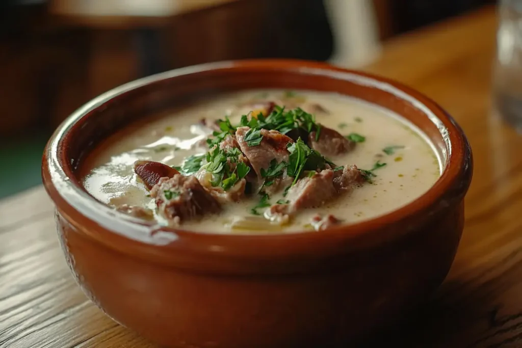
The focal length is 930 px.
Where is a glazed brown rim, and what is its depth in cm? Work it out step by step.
Position in the image: (245, 244)
Edges: (58, 203), (468, 175)
Size in the image = sqrt((468 - 58)**2 + (203 - 175)**2) = 411 px
Physical size ~ 13.9 cm
Distance = focal length * physical size / size in the image = 930 * 13.9 / 411 = 31.5 cm
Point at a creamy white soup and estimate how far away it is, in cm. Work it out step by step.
Position in the image: (264, 168)
Edges: (84, 170), (437, 157)
Size in the image = sqrt((437 - 84)**2 + (170 - 157)**2) = 353 px
Physical size ~ 14.3 cm
Distance = focal length * physical size / size in the image = 930 * 14.3 / 353 = 37.7 cm
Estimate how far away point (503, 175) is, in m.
0.458
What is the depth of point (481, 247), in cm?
40.2
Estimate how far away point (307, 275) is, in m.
0.305
